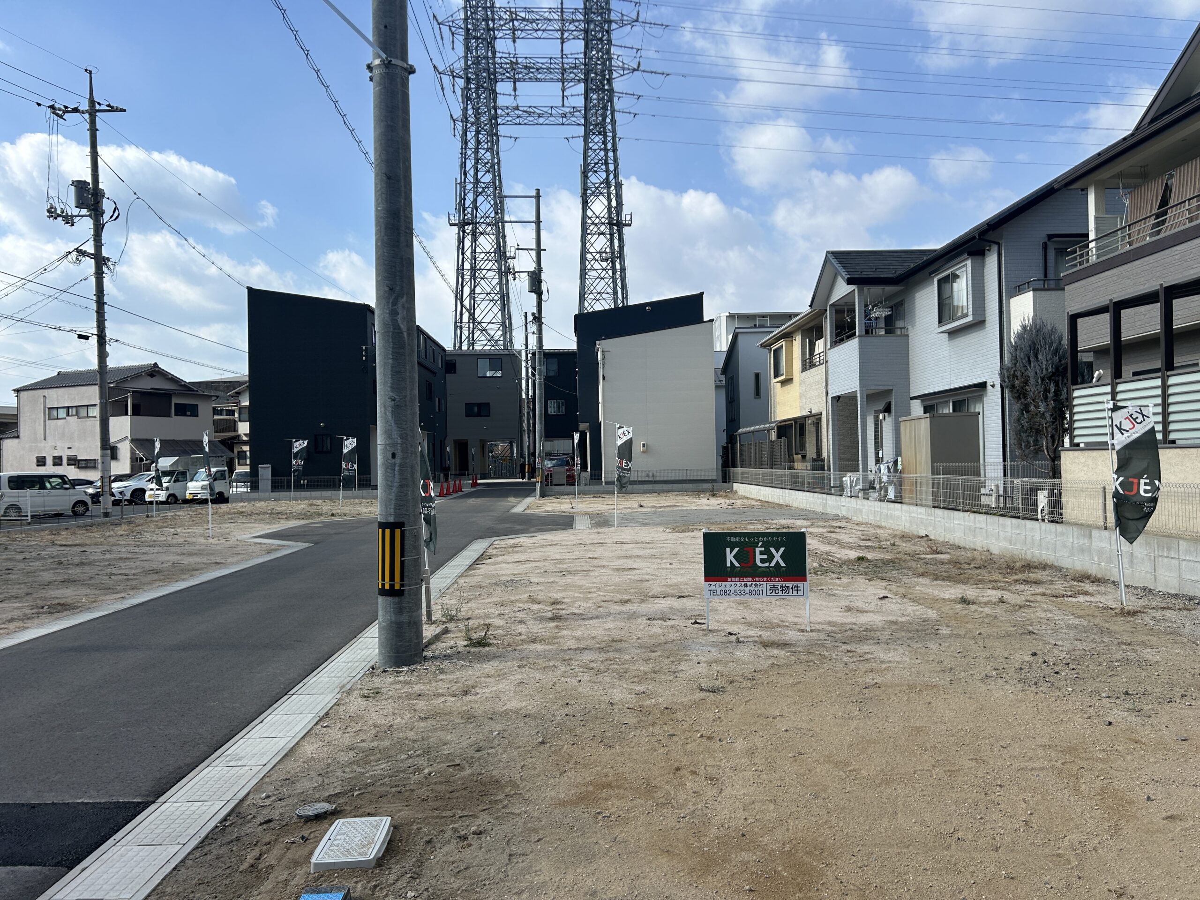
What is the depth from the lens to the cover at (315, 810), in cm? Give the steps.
Opposite edges: (295, 815), (334, 805)
True size parallel to the image plane ≈ 18.8 cm
Apparent size = √((334 − 295)² + (815 − 805)²) = 40 px
Focal length ≈ 900 px
Depth = focal length × true size / apparent size = 900 × 18.8 / 40 = 423.0 cm
